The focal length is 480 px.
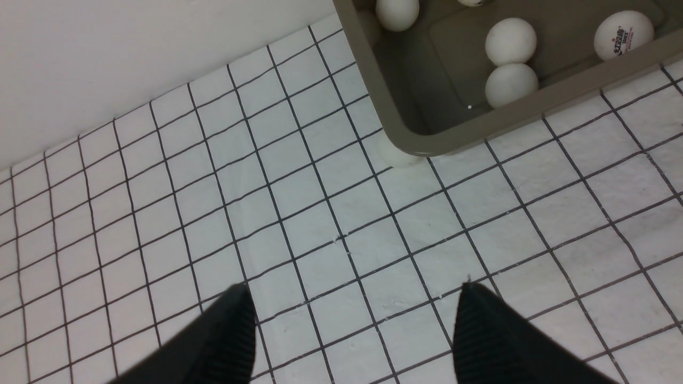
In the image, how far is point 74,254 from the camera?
48.9 centimetres

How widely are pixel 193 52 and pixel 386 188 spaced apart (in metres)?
0.246

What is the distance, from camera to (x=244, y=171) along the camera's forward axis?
46.3 cm

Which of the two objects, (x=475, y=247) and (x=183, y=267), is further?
(x=183, y=267)

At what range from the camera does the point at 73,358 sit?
45.0cm

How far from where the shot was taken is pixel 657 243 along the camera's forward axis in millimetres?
341

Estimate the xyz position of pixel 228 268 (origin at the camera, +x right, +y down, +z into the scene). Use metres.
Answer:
(-0.104, 0.063, 0.434)

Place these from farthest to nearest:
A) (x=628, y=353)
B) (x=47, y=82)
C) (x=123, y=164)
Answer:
1. (x=123, y=164)
2. (x=47, y=82)
3. (x=628, y=353)

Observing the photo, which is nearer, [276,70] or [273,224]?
[273,224]

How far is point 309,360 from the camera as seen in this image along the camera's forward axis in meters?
0.386

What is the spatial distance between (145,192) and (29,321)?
0.558 ft

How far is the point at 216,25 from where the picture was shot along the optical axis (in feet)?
1.534

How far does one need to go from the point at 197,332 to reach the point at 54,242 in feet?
1.623

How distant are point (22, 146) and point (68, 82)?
0.119 m

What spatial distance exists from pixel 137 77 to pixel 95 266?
19.6 cm

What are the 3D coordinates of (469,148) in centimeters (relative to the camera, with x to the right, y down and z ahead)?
(10.5, -4.2, 40.3)

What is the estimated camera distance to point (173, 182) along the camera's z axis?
1.586 feet

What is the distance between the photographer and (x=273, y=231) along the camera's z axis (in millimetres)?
433

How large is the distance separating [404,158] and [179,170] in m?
0.229

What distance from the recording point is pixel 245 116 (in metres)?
0.484

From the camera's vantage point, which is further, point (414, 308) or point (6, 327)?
point (6, 327)

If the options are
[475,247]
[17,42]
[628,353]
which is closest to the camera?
[628,353]

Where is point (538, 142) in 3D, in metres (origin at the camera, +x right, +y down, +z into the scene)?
(0.156, -0.045, 0.388)
